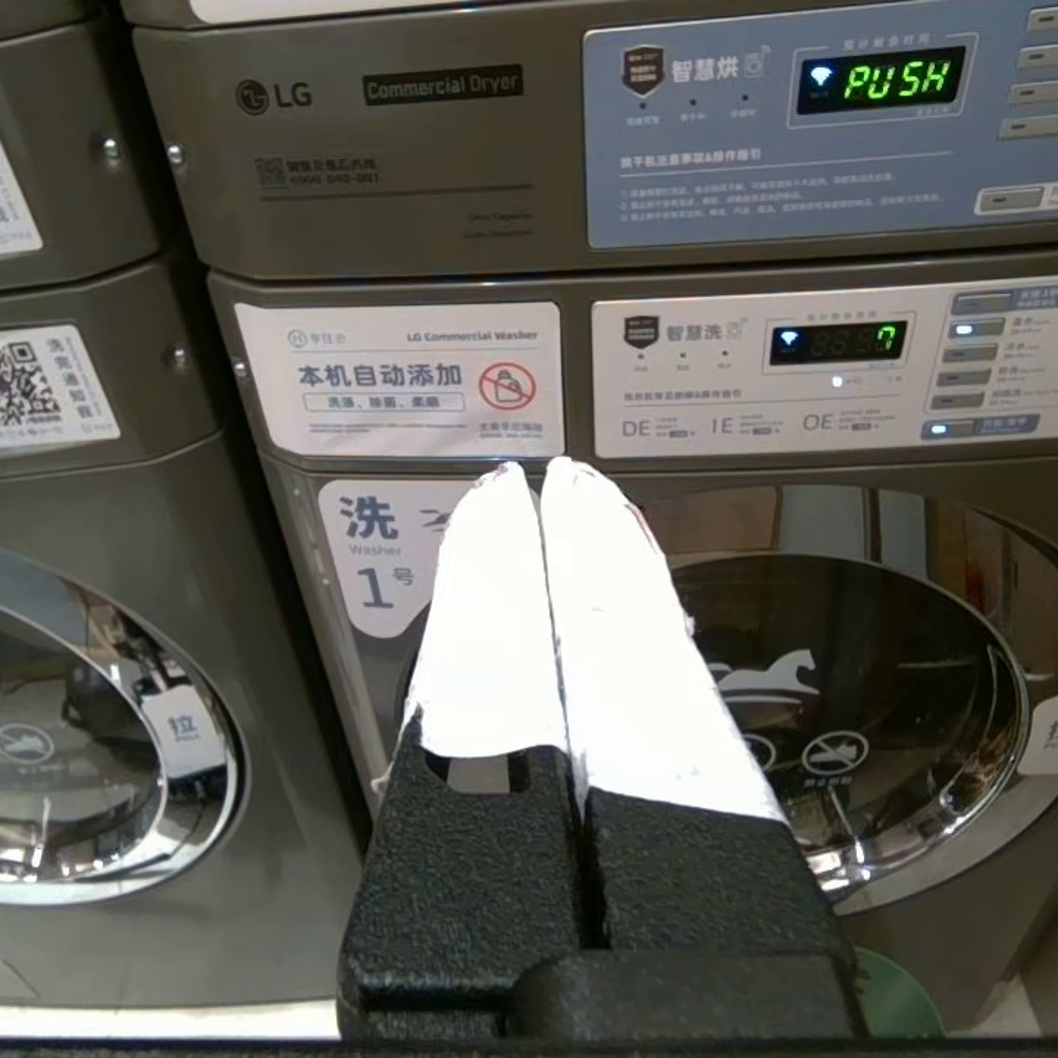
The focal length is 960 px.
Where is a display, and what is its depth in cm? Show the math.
Position in the image: (895, 78)
Edges: (797, 88), (961, 73)
Apparent size = sqrt((961 - 797)^2 + (88 - 73)^2) = 165 px
True size: about 7.0 cm
Distance = focal length * true size / apparent size = 960 * 7.0 / 165 = 40.7 cm
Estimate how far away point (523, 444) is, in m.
0.568
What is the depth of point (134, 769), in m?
0.871
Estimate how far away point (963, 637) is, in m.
0.682
